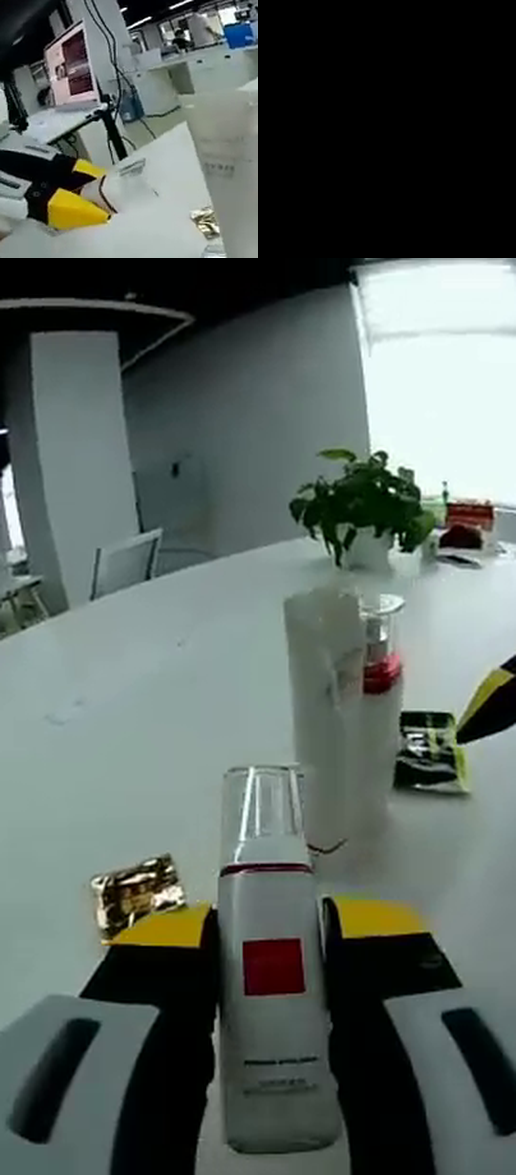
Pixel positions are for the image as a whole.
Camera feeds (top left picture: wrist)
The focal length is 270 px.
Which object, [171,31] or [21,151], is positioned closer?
[21,151]

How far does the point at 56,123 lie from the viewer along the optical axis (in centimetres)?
76.8

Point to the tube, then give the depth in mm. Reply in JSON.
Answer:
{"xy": [235, 191], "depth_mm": 150}

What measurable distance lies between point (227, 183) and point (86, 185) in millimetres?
123

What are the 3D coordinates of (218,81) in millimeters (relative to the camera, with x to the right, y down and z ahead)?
(942, -532, 2741)

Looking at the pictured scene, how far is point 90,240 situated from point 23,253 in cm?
14.0

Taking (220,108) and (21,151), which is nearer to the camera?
(220,108)

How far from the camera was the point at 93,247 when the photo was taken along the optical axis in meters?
0.36

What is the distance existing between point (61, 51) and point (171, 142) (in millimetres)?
449

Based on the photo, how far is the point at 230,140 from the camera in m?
0.14

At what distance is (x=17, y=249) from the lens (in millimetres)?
433

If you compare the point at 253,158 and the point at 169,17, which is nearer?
the point at 253,158

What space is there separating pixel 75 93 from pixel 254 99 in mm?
709

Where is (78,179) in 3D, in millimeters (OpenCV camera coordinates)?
(-46, 45, 241)

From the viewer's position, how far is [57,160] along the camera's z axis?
9.75 inches

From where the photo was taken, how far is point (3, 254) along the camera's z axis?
0.43 m

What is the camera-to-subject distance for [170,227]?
341mm

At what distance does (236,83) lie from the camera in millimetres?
2574
